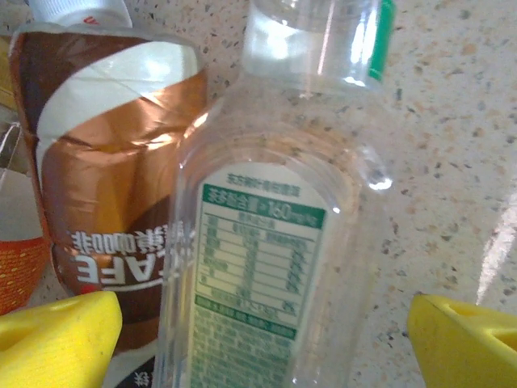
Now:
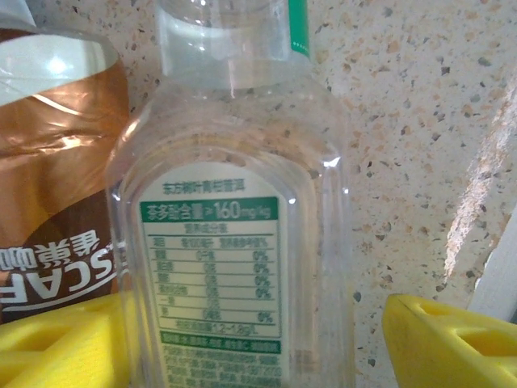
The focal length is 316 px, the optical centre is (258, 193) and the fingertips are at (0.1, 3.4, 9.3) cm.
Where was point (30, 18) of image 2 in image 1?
[130, 24]
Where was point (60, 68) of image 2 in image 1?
[165, 71]
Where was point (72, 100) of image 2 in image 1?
[172, 101]
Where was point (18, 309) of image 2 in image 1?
[115, 289]
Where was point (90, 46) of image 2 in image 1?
[186, 51]
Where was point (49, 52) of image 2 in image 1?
[159, 57]
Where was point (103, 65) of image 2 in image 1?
[196, 69]
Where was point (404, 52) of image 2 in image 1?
[480, 55]
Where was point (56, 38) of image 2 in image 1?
[164, 44]
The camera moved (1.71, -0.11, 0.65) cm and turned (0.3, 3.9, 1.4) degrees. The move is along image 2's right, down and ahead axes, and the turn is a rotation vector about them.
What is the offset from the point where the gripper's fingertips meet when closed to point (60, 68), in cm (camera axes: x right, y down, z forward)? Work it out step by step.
Same point in image 1: (165, 71)
Lens distortion: small
Without the rotation = (165, 71) rotated by (-0.3, -3.9, -1.4) degrees = (138, 73)
Disparity in x = 138 - 60 = 78 px
Pixels from centre = 138 - 258 = -120 px
Depth = (focal length * move right - pixels from centre * move ahead) / disparity = (316 * 1.71 - (-120) * 0.65) / 78 = (540.36 - (-78)) / 78 = 618.36 / 78 = 7.9 cm
Right of the camera = (x - centre x) * depth / focal length = (60 - 258) * 7.9 / 316 = -5.0 cm
Down from the camera = (y - centre y) * depth / focal length = (68 - 193) * 7.9 / 316 = -3.1 cm
Offset = (right, down, depth) - fingertips = (-5.0, -3.1, 7.9) - (0.1, 3.4, 9.3) = (-5.1, -6.5, -1.4) cm
Between the fingers? no
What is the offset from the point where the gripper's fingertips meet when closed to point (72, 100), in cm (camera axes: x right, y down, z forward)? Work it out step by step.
Same point in image 1: (172, 101)
Lens distortion: small
Without the rotation = (172, 101) rotated by (-0.3, -3.9, -1.4) degrees = (146, 103)
Disparity in x = 146 - 72 = 74 px
Pixels from centre = 146 - 258 = -112 px
Depth = (focal length * move right - pixels from centre * move ahead) / disparity = (316 * 1.71 - (-112) * 0.65) / 74 = (540.36 - (-72.8)) / 74 = 613.16 / 74 = 8.3 cm
Right of the camera = (x - centre x) * depth / focal length = (72 - 258) * 8.3 / 316 = -4.9 cm
Down from the camera = (y - centre y) * depth / focal length = (100 - 193) * 8.3 / 316 = -2.4 cm
Offset = (right, down, depth) - fingertips = (-4.9, -2.4, 8.3) - (0.1, 3.4, 9.3) = (-5.0, -5.8, -1.0) cm
Between the fingers? no
